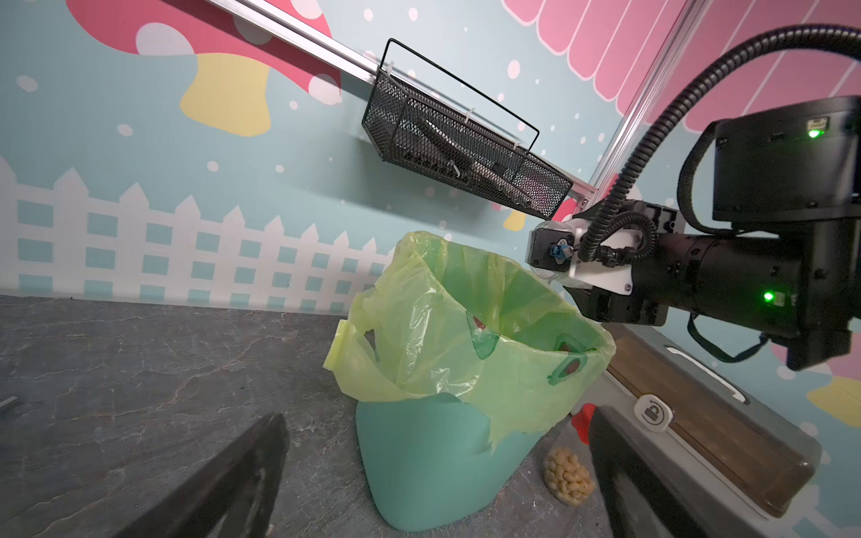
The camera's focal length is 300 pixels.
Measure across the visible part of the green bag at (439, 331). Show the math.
Actual span ≈ 24.8 cm
Opposite edges: (355, 299), (586, 388)
Span in the image = sqrt((586 - 355)^2 + (388 - 299)^2) = 248 px
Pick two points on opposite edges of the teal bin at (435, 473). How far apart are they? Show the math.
Actual span ≈ 18.7 cm
Opposite edges: (364, 469), (528, 451)
Span in the image = sqrt((528 - 364)^2 + (469 - 451)^2) = 165 px
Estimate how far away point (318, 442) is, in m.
0.376
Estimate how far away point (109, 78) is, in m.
0.367
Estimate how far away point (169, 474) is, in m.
0.291
